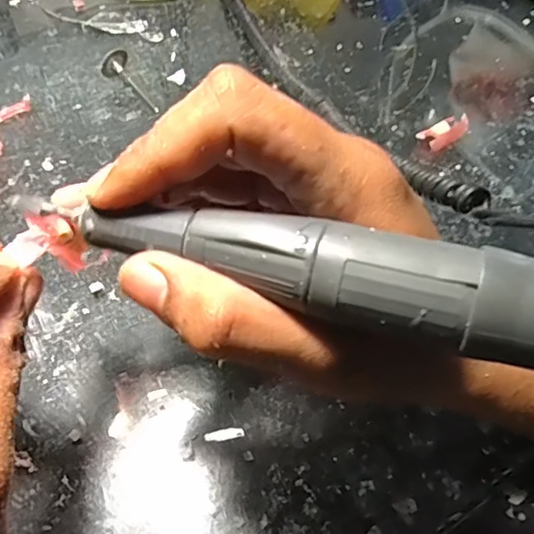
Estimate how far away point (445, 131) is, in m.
0.34
